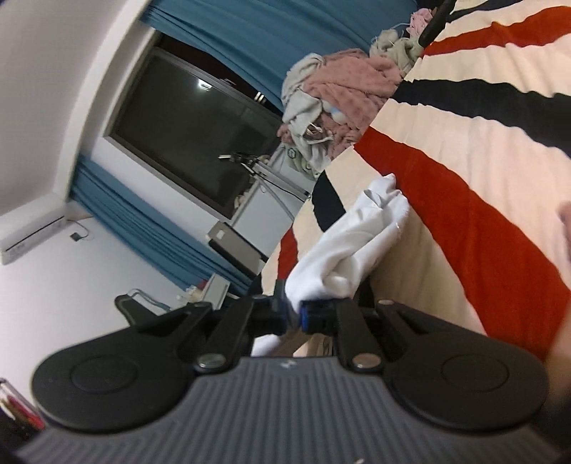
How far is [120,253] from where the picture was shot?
6.684 ft

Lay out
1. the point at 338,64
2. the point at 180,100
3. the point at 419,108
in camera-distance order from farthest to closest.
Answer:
the point at 180,100 > the point at 338,64 > the point at 419,108

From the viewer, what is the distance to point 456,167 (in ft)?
1.10

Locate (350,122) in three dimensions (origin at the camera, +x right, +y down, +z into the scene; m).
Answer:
(0.310, -0.520, 1.265)

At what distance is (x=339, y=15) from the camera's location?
55.84 inches

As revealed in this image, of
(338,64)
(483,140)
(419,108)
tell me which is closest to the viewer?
(483,140)

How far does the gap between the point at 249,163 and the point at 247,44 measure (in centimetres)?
89.3

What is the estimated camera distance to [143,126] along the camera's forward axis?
196.6 cm

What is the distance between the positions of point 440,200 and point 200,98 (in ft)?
6.79

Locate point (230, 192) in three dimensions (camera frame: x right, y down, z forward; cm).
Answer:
(-50.6, -25.9, 216.4)

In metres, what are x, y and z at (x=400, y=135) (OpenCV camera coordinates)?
(0.266, -0.211, 0.574)

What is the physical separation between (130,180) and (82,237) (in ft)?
2.27

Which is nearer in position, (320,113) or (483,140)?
(483,140)

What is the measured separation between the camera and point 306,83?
1.28 meters

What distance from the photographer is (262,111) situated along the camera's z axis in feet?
6.28

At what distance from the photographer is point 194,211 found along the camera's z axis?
215.1 cm

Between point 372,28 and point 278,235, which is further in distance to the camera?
point 278,235

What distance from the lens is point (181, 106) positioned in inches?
75.44

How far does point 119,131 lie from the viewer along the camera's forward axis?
6.447 feet

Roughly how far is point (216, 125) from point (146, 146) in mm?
688

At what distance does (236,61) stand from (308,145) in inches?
34.59

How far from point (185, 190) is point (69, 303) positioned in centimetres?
134.1

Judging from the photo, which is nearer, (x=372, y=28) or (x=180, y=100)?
(x=372, y=28)
